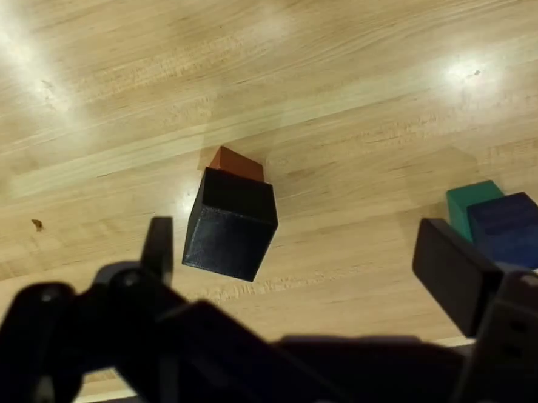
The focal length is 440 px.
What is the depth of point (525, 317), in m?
0.093
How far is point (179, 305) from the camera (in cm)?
9.8
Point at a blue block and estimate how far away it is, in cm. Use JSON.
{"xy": [511, 226], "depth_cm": 38.8}
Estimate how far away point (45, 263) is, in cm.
55.6
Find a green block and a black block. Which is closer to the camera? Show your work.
Green block: at (478, 193), depth ~ 45.1 cm
Black block: at (233, 219), depth ~ 36.7 cm
Compare the depths: 36.7 < 45.1
Answer: black block
